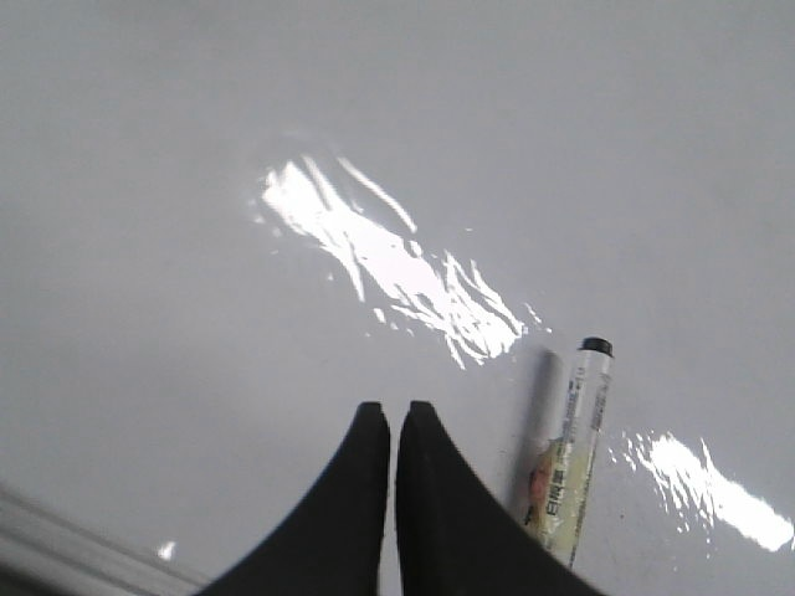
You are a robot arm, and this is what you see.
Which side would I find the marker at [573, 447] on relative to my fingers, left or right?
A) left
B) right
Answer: B
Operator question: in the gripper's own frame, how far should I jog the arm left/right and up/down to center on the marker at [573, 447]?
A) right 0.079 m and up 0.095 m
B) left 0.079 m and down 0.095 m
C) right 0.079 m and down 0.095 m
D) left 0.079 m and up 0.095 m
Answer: C
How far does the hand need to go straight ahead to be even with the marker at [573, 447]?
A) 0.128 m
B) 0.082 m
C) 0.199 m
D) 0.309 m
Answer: A
